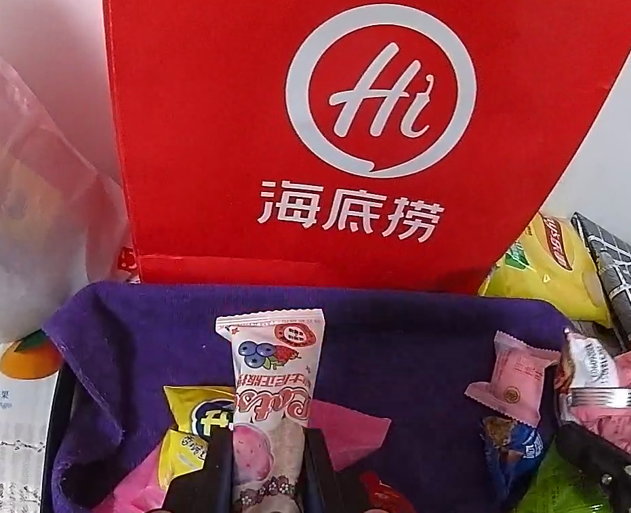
| distance from the red paper bag near [340, 66] to the purple towel near [408, 353] | 179 millimetres |
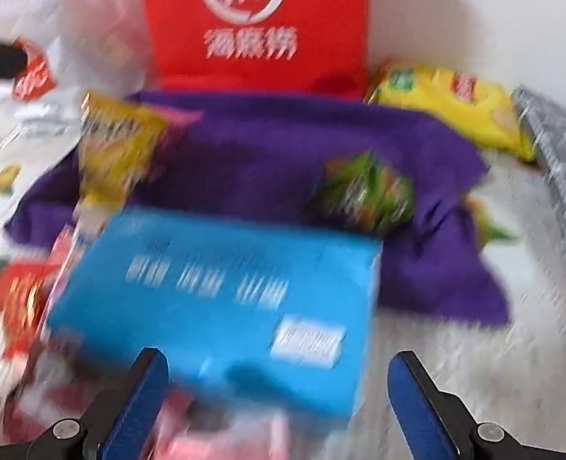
| distance from the spot at [360, 119] to the spot at [363, 116] | 4 millimetres |
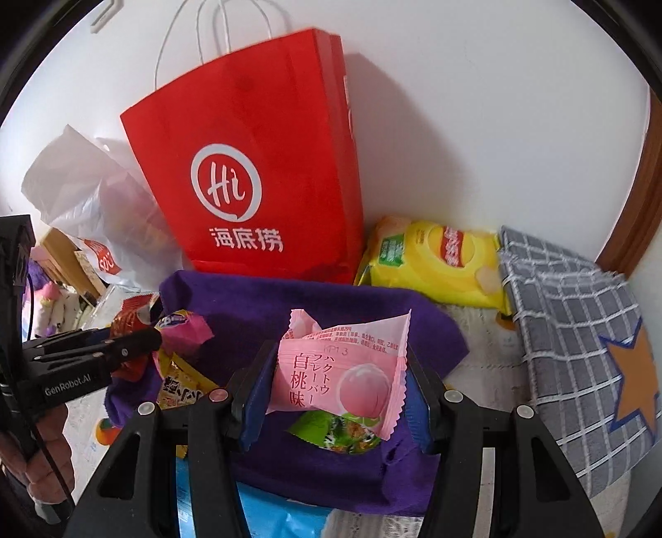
| distance from the pink peach wrapper near [344, 381] to the spot at [406, 117] | 266 millimetres |
